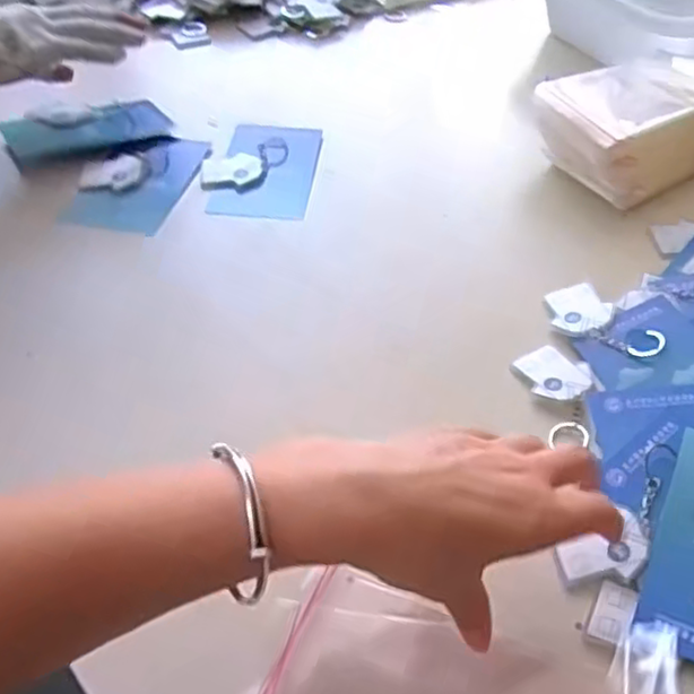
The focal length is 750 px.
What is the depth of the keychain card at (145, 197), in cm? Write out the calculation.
Opposite edges: (75, 224), (208, 143)
True span ≈ 13.2 cm
Span in the image = √((208 - 75)² + (224 - 143)²) = 156 px
Depth = focal length × true span / span in the image = 750 × 13.2 / 156 = 63.5 cm
